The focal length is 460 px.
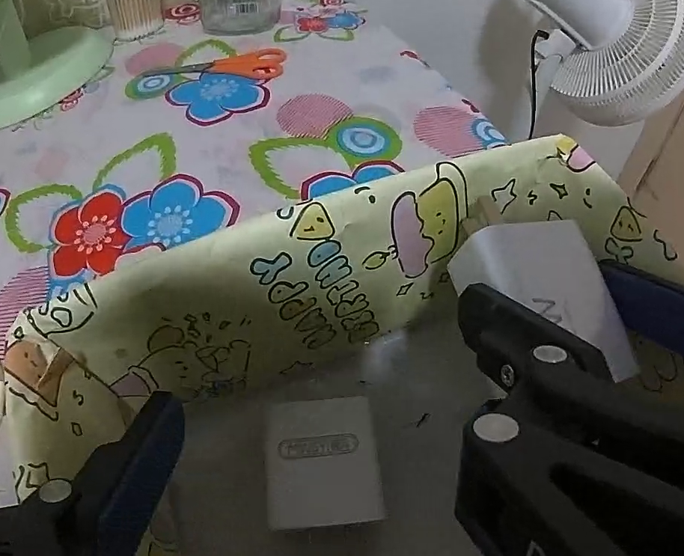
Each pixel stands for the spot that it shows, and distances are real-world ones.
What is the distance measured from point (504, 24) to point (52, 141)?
69.1 cm

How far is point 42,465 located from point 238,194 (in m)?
0.203

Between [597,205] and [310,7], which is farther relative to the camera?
[310,7]

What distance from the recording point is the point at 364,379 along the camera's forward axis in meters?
0.189

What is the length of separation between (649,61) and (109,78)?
1.992 feet

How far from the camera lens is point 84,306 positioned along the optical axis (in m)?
0.106

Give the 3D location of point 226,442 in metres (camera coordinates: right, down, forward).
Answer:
(-0.046, 0.066, 0.171)

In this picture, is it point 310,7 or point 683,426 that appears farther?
point 310,7

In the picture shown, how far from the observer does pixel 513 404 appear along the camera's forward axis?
0.076 metres

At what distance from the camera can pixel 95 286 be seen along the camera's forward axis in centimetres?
10.7

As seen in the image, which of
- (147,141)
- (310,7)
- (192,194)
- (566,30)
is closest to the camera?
(192,194)

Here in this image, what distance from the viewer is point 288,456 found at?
0.482ft

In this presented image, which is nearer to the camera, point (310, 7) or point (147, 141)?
point (147, 141)

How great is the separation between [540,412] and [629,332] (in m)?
0.085

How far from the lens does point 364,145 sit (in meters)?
0.293

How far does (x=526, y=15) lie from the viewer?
64.8cm

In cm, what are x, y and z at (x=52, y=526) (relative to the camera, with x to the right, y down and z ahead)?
(-4.9, 4.3, 5.9)

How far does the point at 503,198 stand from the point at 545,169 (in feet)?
0.068

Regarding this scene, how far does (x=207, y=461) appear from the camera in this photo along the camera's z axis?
0.547 feet

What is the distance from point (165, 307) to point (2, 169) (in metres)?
0.287

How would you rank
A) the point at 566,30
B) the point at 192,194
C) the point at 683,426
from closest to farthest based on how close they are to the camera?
1. the point at 683,426
2. the point at 192,194
3. the point at 566,30

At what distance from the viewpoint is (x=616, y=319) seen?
0.393 ft

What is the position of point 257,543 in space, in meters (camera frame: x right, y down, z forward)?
(-0.031, 0.100, 0.151)
